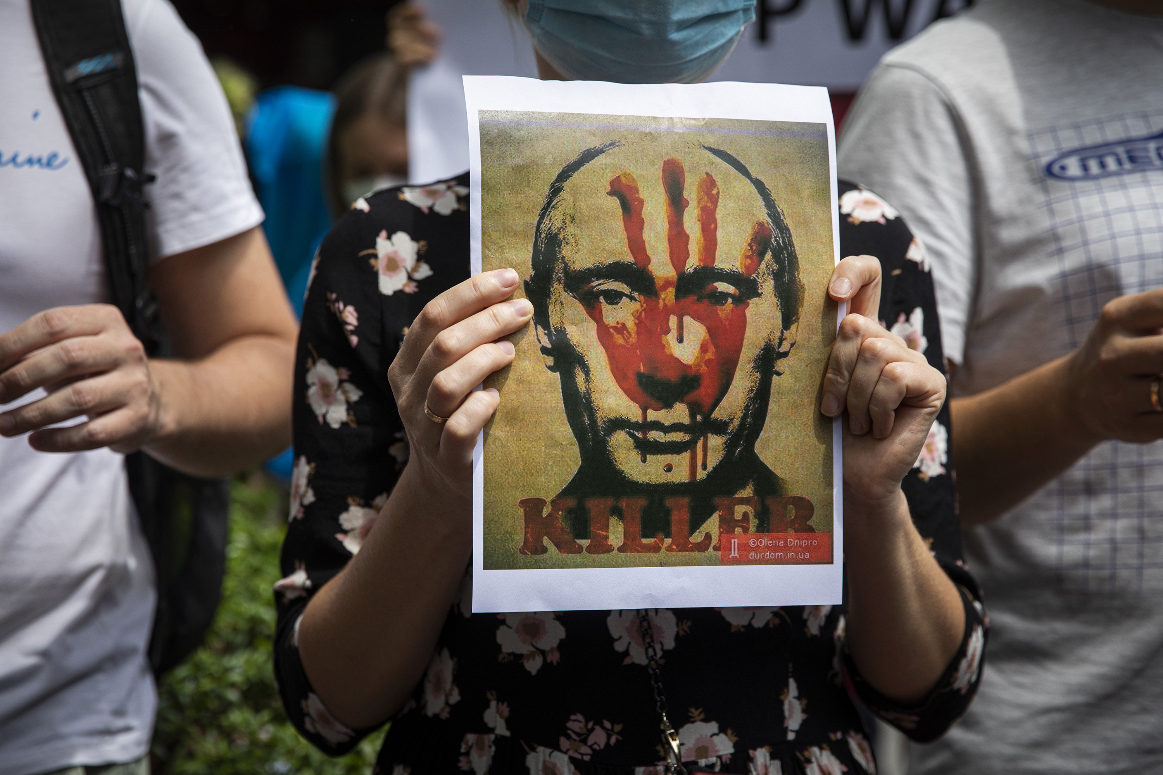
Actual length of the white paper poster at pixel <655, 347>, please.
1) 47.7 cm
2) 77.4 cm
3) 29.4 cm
3
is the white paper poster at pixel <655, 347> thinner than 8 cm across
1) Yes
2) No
2
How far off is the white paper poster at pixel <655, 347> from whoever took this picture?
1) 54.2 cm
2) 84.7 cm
2
